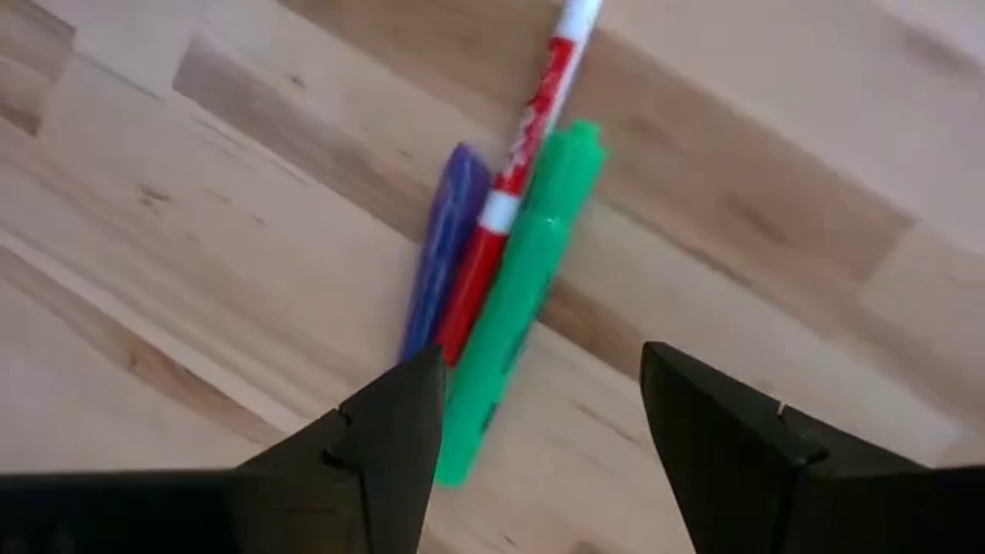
axial distance tip to the red marker at 570,40 (centimetres)	7
the green marker at 573,154 approach depth from the fingertips (centimetres)	6
fingers-to-red marker at 570,40 vertical offset, gripper frame (centimetres)	up by 7
offset from gripper axis to the green marker at 573,154 (centimetres)	right by 1 and up by 4
